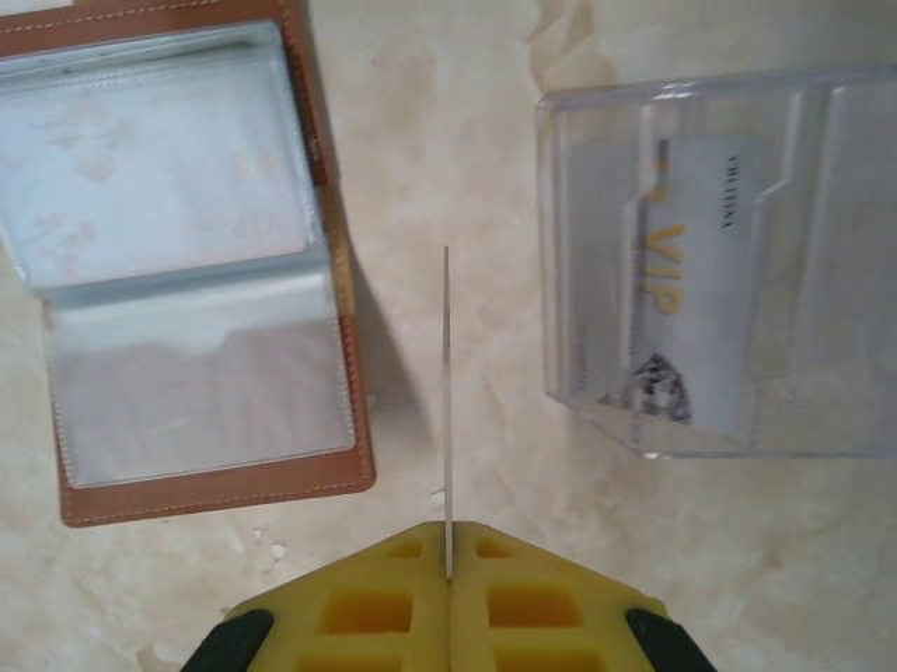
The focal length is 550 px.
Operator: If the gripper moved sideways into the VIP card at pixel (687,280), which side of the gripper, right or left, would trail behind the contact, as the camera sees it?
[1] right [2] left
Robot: 2
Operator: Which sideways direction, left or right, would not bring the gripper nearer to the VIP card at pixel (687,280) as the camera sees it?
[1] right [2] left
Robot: 2
